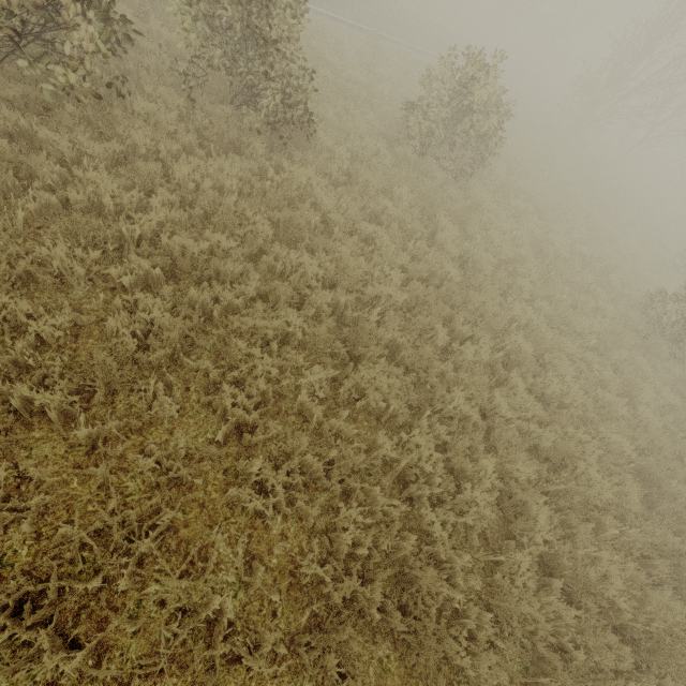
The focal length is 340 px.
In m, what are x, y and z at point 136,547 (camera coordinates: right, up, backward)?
(-1.83, -1.81, -3.04)

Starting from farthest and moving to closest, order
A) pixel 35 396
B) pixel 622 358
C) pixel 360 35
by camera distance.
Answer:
pixel 360 35, pixel 622 358, pixel 35 396

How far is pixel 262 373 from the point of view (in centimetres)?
415

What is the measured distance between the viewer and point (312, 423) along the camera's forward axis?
171 inches

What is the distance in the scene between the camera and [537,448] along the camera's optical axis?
6121mm

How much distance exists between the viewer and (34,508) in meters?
2.89

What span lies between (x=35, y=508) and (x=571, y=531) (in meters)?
6.52

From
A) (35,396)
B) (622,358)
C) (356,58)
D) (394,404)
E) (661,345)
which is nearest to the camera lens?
(35,396)

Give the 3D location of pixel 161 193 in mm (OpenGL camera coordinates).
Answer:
(-2758, 2270, -5207)

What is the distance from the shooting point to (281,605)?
3357 millimetres

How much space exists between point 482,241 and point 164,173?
23.7 ft

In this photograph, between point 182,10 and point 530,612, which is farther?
point 182,10

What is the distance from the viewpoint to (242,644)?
299 cm

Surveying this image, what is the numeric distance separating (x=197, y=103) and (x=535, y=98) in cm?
3024

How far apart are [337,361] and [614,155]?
1336 inches

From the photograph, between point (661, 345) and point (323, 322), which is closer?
point (323, 322)

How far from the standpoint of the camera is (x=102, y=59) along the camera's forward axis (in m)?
4.44

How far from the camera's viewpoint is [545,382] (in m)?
6.62

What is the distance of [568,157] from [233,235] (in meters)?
21.2

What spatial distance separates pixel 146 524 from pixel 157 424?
1.06 meters

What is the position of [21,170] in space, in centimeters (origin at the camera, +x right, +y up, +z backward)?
(-405, 217, -433)

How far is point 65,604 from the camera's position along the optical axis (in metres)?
2.73

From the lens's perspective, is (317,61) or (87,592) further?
(317,61)
